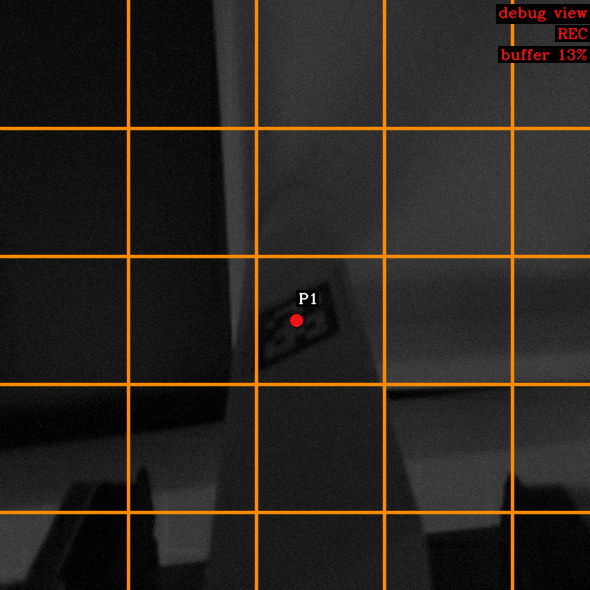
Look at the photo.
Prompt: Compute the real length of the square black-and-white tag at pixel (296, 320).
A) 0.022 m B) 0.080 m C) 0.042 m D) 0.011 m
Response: A)

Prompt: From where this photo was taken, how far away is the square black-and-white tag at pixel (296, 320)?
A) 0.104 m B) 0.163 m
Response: A)

